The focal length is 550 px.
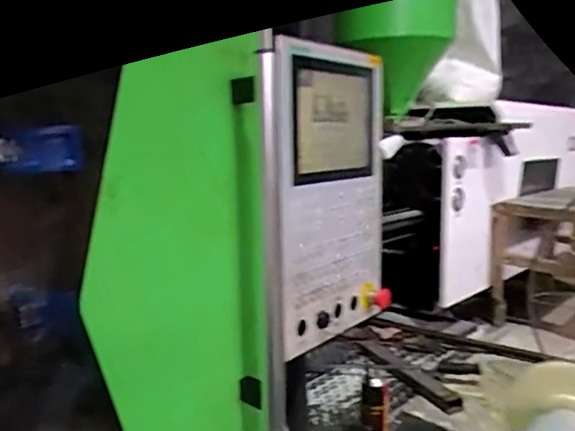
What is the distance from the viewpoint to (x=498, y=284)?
2.014 metres

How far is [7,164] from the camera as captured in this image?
0.844m

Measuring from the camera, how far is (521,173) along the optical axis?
1994 millimetres

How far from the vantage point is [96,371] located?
110.1 cm

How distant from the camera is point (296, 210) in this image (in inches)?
31.68

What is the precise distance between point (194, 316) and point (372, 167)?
16.79 inches

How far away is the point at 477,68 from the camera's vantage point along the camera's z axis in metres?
2.322

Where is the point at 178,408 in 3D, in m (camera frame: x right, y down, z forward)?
(-0.150, 0.266, 0.756)

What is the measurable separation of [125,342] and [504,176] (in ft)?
5.215

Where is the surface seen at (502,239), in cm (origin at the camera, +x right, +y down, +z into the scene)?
(78.0, 8.6, 199.0)

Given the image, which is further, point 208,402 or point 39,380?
point 39,380

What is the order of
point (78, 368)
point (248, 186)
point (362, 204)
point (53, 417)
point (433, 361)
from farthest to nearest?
1. point (433, 361)
2. point (53, 417)
3. point (78, 368)
4. point (362, 204)
5. point (248, 186)

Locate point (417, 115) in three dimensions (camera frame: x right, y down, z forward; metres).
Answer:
(0.469, -0.361, 1.982)

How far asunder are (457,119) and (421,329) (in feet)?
2.543

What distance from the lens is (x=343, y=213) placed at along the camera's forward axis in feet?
2.926

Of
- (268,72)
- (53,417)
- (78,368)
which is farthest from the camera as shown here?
(53,417)

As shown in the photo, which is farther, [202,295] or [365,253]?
[365,253]

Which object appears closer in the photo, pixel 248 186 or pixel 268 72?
pixel 268 72

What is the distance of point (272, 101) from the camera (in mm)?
671

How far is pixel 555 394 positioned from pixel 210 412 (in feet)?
1.444

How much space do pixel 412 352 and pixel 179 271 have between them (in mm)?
1325

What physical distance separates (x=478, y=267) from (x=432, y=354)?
0.359 meters

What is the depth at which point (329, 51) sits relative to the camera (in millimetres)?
831
